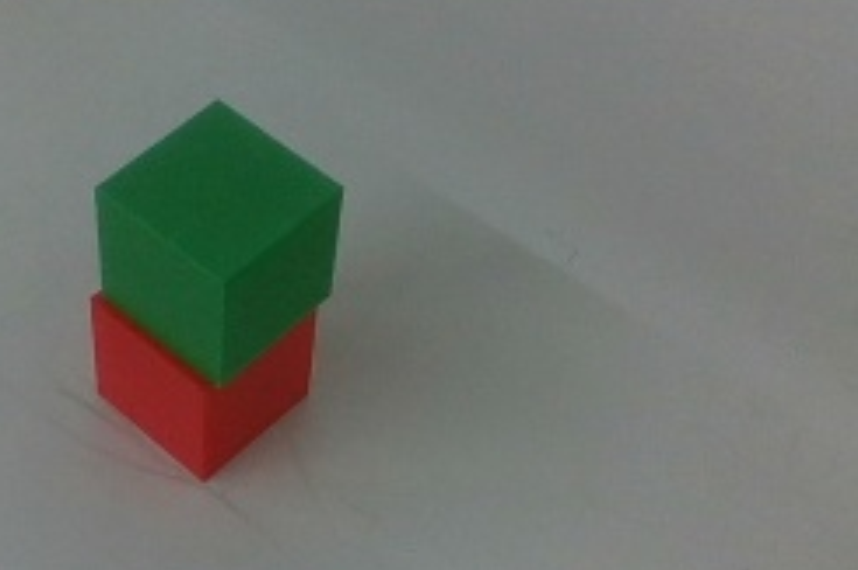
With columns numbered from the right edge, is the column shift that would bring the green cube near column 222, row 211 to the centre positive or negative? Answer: negative
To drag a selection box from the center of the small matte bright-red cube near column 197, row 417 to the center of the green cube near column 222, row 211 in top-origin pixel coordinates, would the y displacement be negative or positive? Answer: negative
